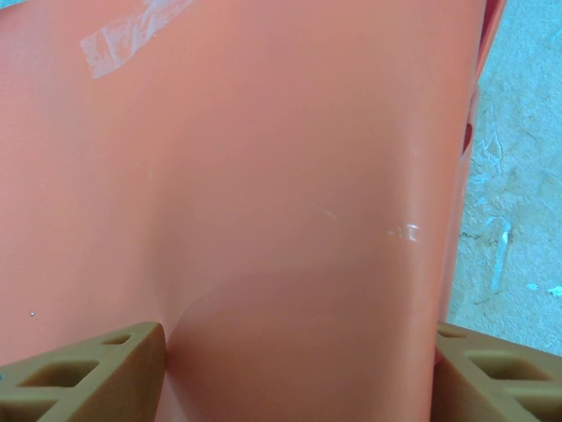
the spot at (38, 172) z distance from camera (cm):
12.3
sensor-to-spot at (186, 153) distance (cm):
9.6
the spot at (425, 377) depth estimate (cm):
6.6
farther target (the spot at (118, 14), the spot at (407, 289)):
spot at (118, 14)
